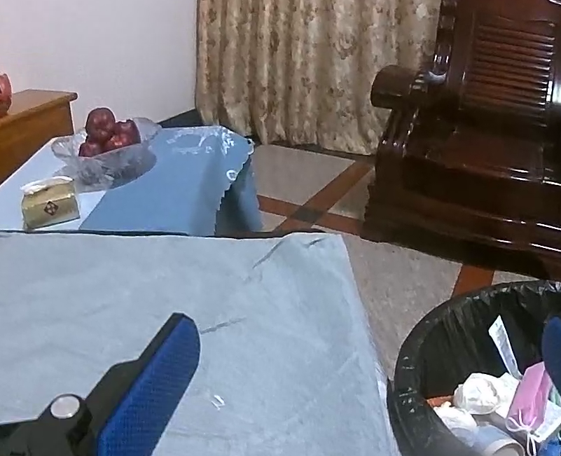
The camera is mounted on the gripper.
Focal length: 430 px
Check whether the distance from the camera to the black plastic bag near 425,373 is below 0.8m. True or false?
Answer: True.
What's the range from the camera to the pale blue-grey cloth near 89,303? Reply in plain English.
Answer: 0.55m, roughly.
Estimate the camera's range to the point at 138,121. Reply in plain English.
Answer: About 0.99m.
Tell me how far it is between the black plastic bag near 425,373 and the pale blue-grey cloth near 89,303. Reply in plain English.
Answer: ~0.44m
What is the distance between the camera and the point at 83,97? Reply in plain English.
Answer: It's roughly 1.95m from the lens.
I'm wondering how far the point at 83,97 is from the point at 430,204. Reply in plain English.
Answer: Roughly 1.71m in a straight line.
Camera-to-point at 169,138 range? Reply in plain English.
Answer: Roughly 1.14m from the viewpoint.
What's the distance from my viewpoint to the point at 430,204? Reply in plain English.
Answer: 1.39m from the camera.
